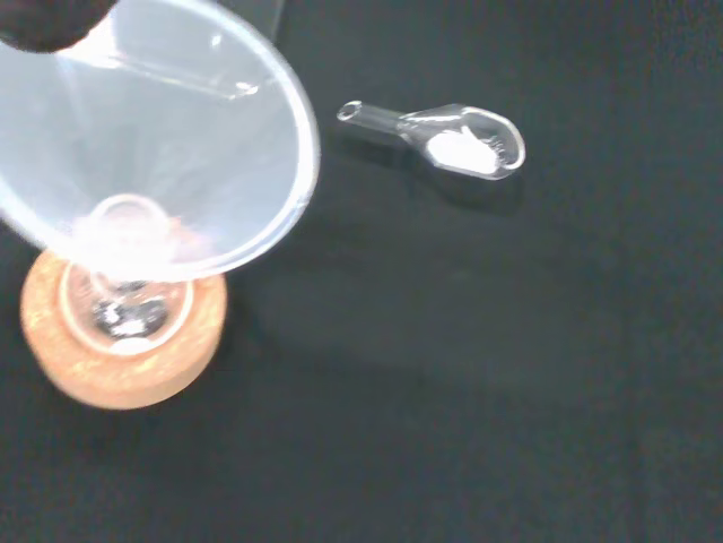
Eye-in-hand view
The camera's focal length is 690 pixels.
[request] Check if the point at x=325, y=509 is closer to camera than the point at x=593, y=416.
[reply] Yes
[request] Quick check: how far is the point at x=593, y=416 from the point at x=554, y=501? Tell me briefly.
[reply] Approximately 50 mm.
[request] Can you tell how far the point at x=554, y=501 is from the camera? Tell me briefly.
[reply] Around 328 mm.
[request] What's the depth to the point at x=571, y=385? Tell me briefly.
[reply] Close to 356 mm.
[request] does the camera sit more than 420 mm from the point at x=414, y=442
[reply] No
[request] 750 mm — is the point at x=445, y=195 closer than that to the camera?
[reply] Yes
